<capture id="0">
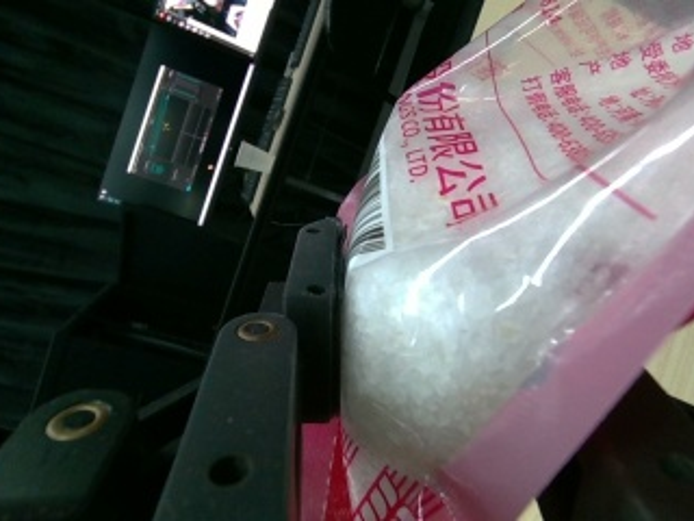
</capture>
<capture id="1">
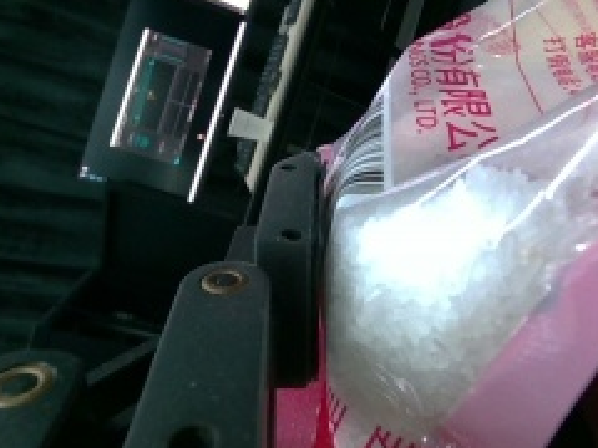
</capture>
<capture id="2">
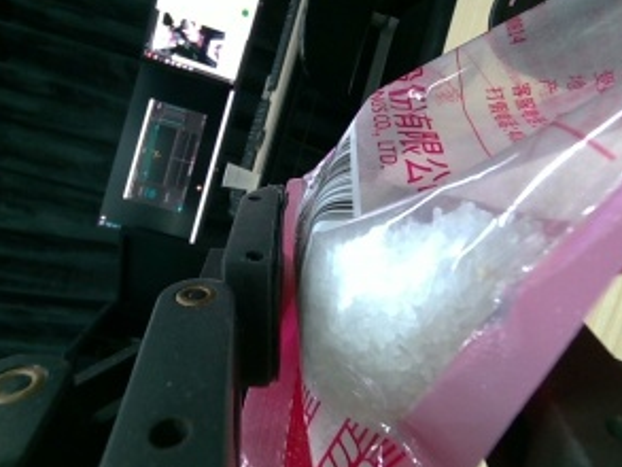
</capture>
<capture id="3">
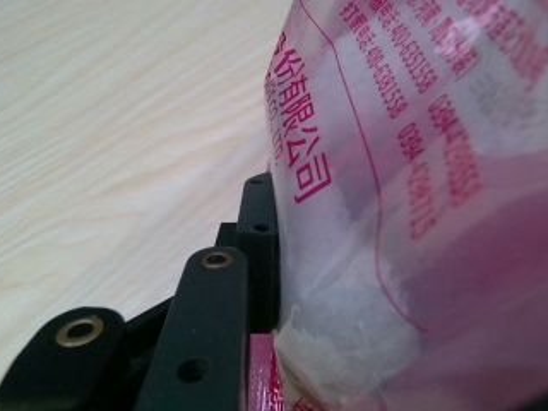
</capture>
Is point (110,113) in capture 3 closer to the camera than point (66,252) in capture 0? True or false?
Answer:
True
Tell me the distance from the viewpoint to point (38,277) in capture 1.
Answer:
~2.1m
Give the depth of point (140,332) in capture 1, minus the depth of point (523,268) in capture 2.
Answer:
1.7m
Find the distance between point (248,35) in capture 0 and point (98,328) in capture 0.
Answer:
~1.1m
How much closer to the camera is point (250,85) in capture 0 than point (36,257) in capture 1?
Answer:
0.5m
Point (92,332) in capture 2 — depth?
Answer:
~1.6m
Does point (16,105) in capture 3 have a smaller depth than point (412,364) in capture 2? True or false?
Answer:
False
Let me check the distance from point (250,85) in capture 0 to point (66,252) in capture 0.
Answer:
~1.0m
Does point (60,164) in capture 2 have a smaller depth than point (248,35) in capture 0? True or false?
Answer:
False
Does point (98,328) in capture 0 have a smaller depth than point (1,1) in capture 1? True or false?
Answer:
True
